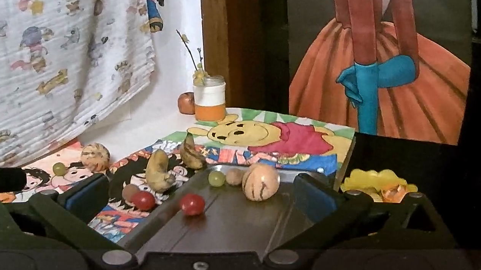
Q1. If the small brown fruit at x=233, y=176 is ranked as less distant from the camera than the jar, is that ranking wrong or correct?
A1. Correct.

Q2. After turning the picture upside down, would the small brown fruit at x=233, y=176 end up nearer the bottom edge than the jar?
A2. No.

